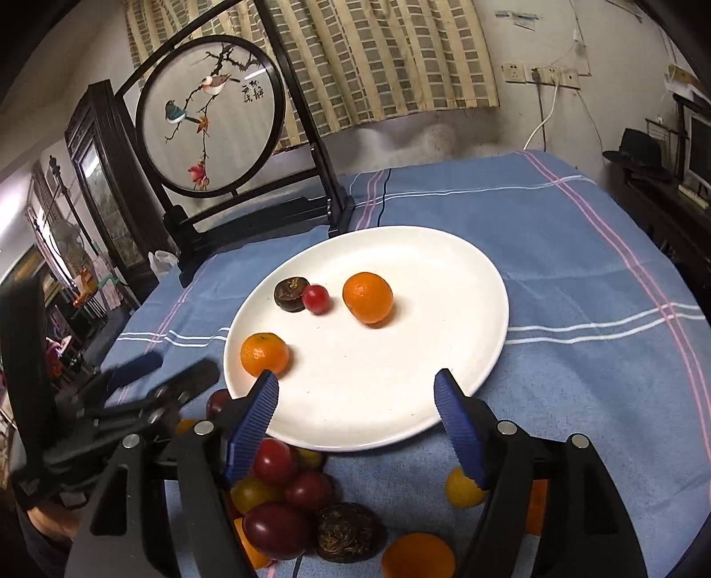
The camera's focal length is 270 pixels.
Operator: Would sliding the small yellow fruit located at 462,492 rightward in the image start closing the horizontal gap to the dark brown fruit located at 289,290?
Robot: no
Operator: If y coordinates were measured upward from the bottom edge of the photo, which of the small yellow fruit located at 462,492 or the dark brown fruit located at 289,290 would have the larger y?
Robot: the dark brown fruit
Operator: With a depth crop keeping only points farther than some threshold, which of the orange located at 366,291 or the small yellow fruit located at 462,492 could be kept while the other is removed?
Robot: the orange
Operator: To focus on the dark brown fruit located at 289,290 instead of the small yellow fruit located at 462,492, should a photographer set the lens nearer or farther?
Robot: farther
